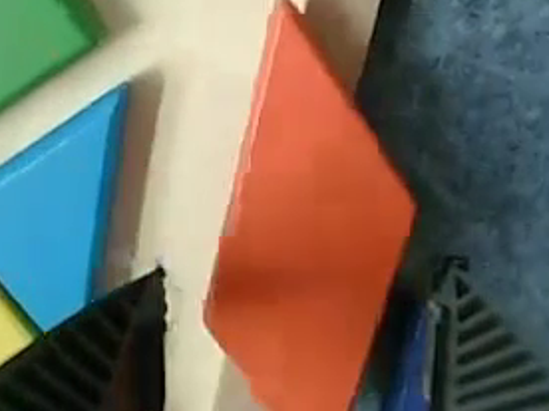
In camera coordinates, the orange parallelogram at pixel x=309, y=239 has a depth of 12.2 cm.
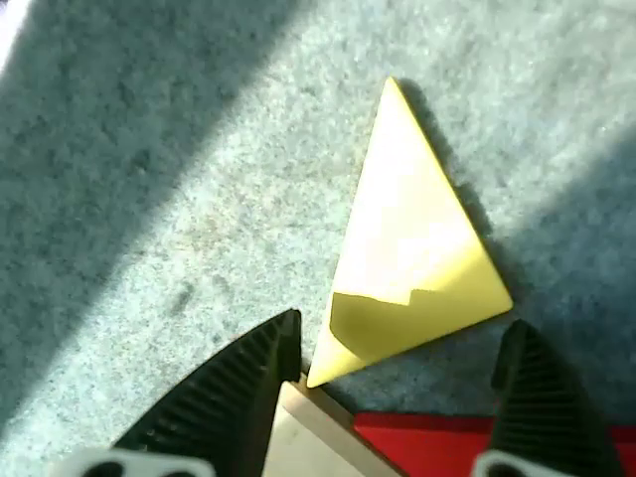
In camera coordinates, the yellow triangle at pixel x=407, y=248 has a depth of 12.8 cm.
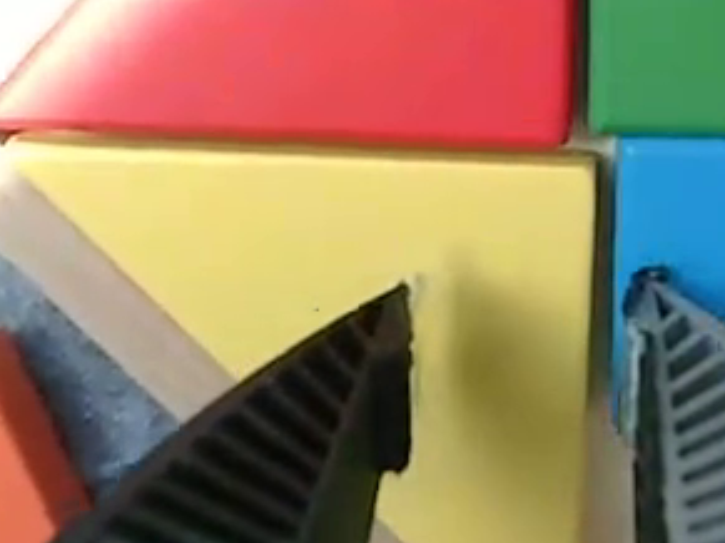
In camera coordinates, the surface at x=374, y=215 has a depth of 12.8 cm.
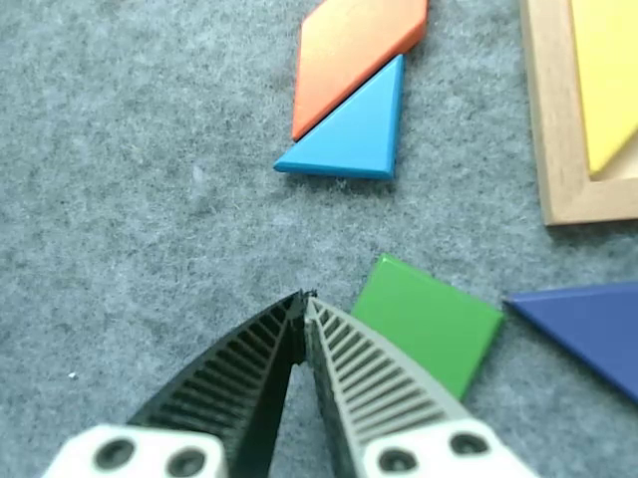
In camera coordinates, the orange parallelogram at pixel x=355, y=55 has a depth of 12.6 cm.
